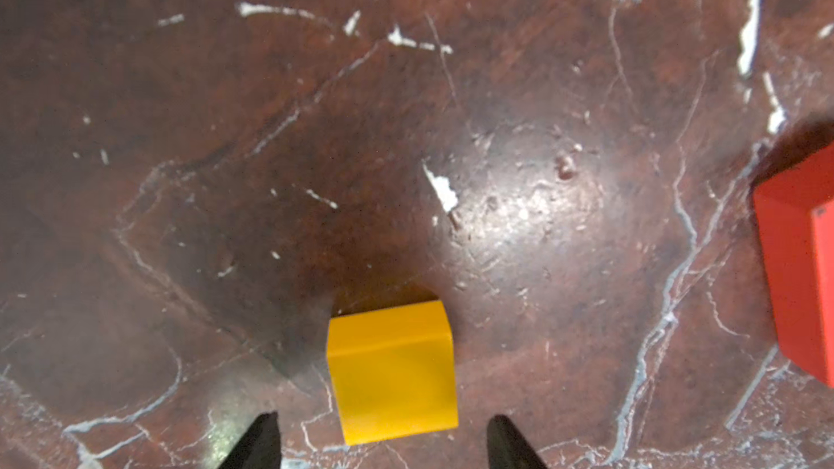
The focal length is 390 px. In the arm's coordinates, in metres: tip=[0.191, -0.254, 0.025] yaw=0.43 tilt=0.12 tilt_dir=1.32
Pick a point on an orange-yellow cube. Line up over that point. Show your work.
Orange-yellow cube: pixel (388, 349)
Where the gripper would land: (383, 423)
Error right in the picture ≈ 0.001 m
Error up in the picture ≈ 0.022 m
Picture right, in the arm's axes = (cos(yaw), sin(yaw)) = (cos(0.43), sin(0.43)) = (0.909, 0.417)
Picture up, in the arm's axes = (-sin(yaw), cos(yaw)) = (-0.417, 0.909)
Move = error right · picture right + error up · picture up = 0.001 · (0.909, 0.417) + 0.022 · (-0.417, 0.909) = (-0.008, 0.020) m
New position = tip + move = (0.191, -0.254) + (-0.008, 0.020) = (0.183, -0.234) m
Distance to move = √((-0.008)² + 0.020²) = 0.022 m
Lined up before the move (within 0.02 m)? 0.022 ≥ 0.02, so no
